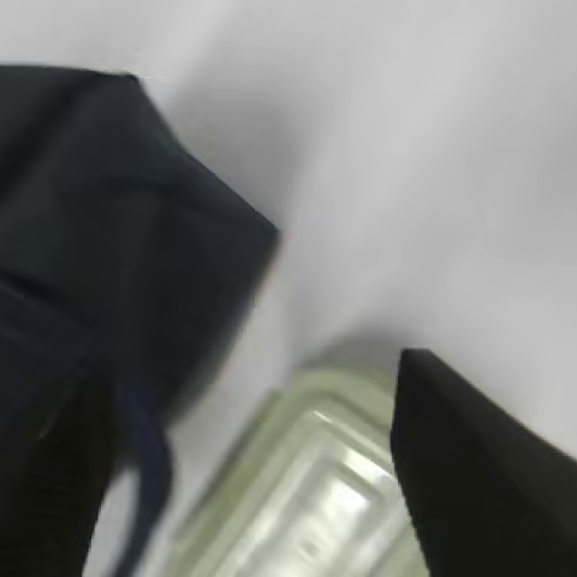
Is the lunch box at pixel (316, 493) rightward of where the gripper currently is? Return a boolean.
true
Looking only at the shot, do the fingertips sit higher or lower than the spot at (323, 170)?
lower
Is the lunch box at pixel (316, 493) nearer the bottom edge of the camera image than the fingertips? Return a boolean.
true
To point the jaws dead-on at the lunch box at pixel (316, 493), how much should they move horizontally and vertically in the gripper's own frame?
right by 1.2 in; down by 4.9 in
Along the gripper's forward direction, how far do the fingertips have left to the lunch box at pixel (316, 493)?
3.7 in
